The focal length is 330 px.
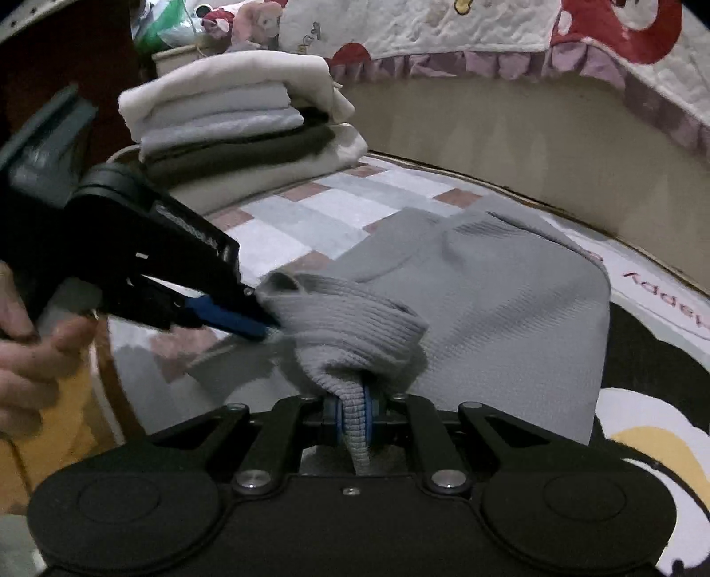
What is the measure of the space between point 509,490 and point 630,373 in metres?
0.22

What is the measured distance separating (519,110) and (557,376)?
406 mm

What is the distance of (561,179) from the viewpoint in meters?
0.37

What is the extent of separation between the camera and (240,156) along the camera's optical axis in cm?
42.2

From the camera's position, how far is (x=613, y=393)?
170mm

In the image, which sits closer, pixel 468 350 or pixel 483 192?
pixel 468 350

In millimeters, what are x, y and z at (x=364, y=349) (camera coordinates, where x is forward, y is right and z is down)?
(126, 6, 16)

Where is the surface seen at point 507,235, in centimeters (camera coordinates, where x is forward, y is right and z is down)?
(21.6, 11.4, -5.3)

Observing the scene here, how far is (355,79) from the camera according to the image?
57.1 centimetres

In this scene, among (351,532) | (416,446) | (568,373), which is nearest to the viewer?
(351,532)

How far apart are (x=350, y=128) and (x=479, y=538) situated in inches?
24.03

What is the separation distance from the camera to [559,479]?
0.165 ft

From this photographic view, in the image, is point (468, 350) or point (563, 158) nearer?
point (468, 350)

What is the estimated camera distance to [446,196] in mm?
437

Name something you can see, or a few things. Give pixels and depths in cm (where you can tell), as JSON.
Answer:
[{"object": "black-and-white printed blanket", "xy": [657, 377]}, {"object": "grey ribbed knit garment", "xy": [488, 302], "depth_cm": 18.1}]

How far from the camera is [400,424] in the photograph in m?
0.09

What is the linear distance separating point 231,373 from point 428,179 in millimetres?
436

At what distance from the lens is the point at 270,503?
2.00 inches
